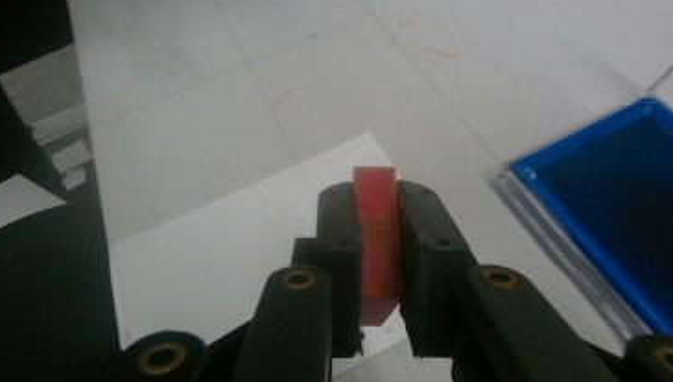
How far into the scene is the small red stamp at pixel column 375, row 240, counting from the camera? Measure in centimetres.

Approximately 9.4 cm

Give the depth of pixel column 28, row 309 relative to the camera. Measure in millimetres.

Approximately 193 mm

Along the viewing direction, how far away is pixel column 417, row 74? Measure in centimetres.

Approximately 24.2 cm

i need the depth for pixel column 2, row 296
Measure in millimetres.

Approximately 198 mm

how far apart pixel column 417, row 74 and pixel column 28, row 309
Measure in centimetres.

Approximately 24.1 cm

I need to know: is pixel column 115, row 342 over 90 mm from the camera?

Yes

